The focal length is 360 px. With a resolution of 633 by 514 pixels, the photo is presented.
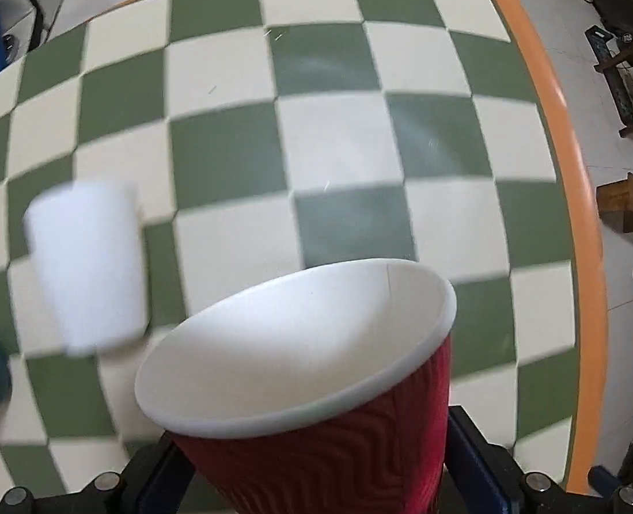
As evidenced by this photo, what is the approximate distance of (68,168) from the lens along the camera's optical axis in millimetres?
221

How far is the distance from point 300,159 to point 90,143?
165 mm

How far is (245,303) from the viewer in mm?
137

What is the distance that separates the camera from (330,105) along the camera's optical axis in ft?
0.803

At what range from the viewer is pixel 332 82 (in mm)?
246

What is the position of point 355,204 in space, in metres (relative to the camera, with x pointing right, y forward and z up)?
(0.027, 0.241, 0.036)

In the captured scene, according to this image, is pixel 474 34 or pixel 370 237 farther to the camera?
pixel 474 34

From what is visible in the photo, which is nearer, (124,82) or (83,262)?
(83,262)

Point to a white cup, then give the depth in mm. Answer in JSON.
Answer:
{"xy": [88, 274], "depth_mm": 158}

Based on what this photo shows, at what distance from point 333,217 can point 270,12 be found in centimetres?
19.0

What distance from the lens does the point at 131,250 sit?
174 millimetres

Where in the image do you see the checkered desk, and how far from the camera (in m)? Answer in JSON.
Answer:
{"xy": [347, 113], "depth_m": 0.246}

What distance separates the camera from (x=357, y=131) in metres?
0.245

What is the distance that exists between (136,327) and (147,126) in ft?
0.492

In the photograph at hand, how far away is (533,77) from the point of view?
27.0cm

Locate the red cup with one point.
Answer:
(318,441)

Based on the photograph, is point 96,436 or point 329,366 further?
point 96,436

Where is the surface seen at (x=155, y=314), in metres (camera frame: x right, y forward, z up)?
(-0.110, 0.222, -0.036)

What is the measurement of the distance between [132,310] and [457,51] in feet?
1.060

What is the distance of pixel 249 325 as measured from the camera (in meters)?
0.135
